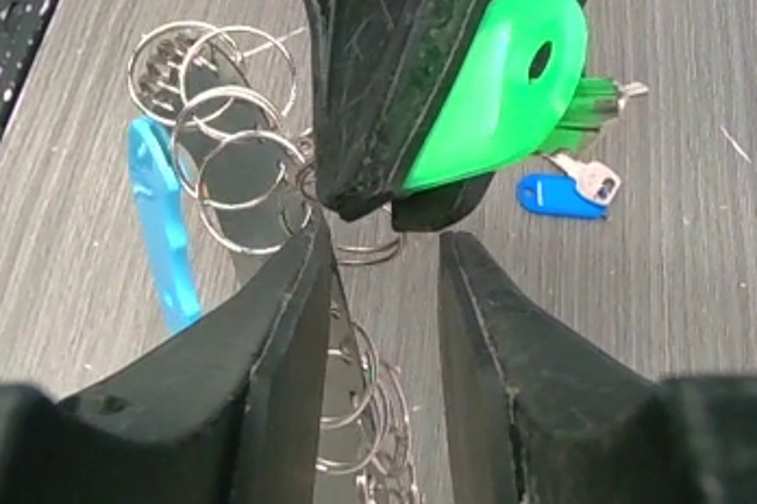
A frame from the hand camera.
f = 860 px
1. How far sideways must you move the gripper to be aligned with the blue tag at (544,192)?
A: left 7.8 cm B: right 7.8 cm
B
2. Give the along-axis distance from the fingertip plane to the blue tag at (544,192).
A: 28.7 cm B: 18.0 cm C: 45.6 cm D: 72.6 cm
B
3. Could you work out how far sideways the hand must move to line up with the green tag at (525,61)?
right 1.7 cm
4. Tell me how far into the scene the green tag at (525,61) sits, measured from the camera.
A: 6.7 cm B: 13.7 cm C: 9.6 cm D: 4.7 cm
C
